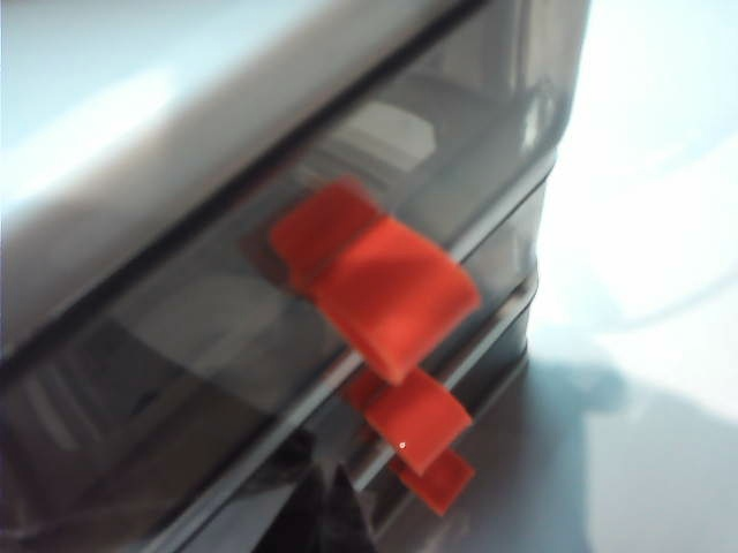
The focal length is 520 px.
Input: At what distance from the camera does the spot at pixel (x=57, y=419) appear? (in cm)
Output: ~5.5 centimeters.
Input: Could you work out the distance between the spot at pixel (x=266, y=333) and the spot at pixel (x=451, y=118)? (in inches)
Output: ~1.6 inches.
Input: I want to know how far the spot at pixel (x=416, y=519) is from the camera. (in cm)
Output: ~16.5 centimeters.
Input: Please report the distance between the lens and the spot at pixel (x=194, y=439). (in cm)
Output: ~7.3 centimeters.
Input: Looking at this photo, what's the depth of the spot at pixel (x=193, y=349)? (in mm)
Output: ~64 millimeters.
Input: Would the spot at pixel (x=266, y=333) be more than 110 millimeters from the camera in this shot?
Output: No.
